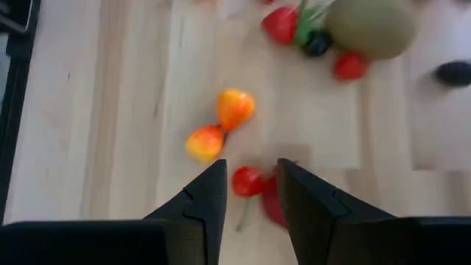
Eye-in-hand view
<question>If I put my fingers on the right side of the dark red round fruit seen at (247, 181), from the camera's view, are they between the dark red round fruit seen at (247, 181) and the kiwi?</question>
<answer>yes</answer>
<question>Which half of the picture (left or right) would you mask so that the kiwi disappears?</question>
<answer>right</answer>
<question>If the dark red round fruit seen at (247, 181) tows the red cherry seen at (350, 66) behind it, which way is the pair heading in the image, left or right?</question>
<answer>left</answer>
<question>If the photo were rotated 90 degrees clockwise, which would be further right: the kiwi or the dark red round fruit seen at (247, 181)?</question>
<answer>the kiwi</answer>
